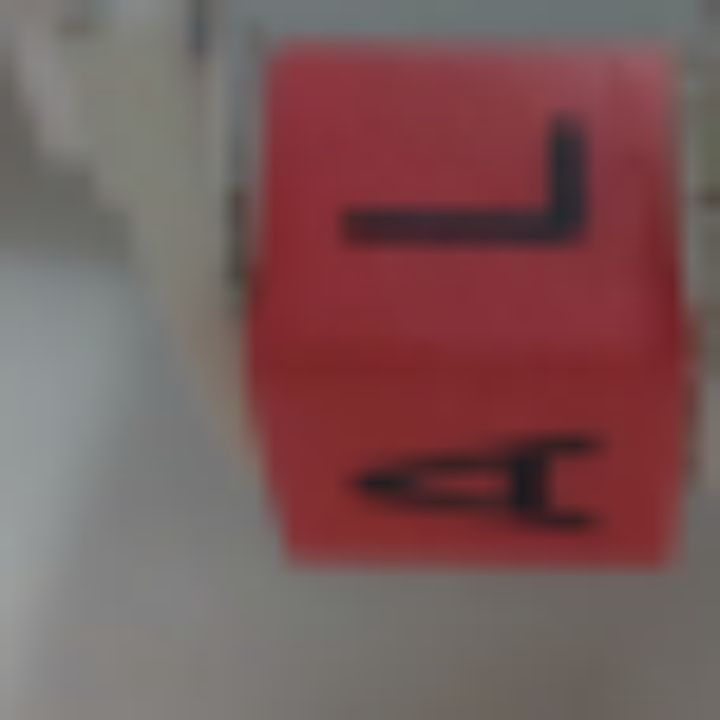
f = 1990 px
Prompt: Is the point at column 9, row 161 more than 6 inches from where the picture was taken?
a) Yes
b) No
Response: a) Yes

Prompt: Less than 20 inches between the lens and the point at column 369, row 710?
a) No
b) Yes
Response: b) Yes

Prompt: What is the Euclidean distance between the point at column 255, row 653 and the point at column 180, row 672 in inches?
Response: 0.3 inches

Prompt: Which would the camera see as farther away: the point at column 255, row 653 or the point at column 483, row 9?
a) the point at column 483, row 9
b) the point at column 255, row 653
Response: a) the point at column 483, row 9

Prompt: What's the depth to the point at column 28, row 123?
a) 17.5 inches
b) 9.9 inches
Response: b) 9.9 inches

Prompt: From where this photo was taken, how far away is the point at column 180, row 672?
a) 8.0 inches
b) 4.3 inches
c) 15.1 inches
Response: a) 8.0 inches

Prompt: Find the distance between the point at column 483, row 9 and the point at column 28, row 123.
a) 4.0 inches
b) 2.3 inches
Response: b) 2.3 inches

